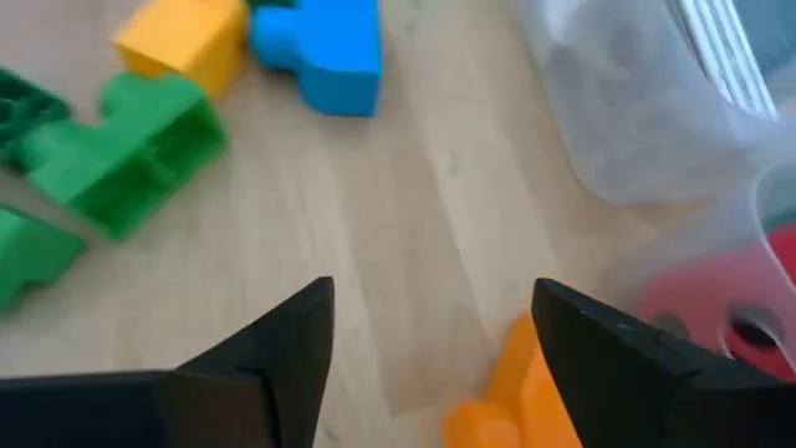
the green brick at [108, 168] offset from gripper (L/R) - 11.1 centimeters to the left.
wrist frame vert delta from the gripper's centerline to the yellow brick at [183, 35] - 7.1 centimeters up.
TCP lateral offset to the yellow brick at [183, 35] - 10.0 centimeters to the left.
the green brick at [108, 168] approach depth from fingertips - 3.9 centimeters.
Camera frame vertical offset sign from the tool axis for the green brick at [108, 168] - Up.
the yellow brick at [183, 35] depth value - 16.4 centimeters.
